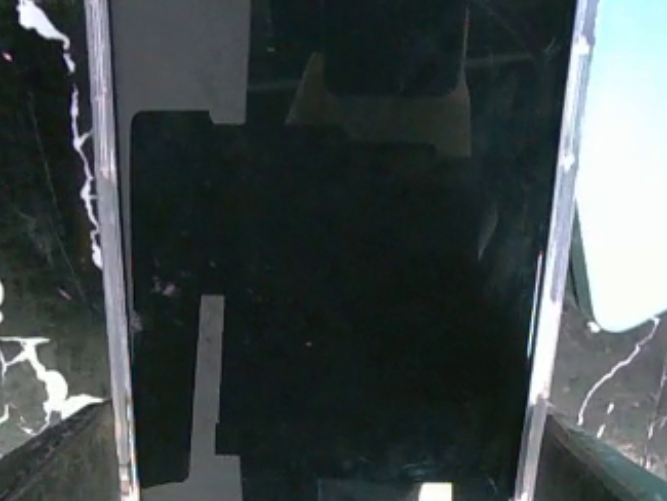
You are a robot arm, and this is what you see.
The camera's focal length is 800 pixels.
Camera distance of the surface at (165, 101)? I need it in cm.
12.3

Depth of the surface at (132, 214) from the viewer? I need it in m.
0.129

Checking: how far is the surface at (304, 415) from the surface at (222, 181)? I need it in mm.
43

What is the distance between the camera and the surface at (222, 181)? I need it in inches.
5.0

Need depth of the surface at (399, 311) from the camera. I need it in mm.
131

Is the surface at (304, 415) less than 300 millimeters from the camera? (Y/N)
Y

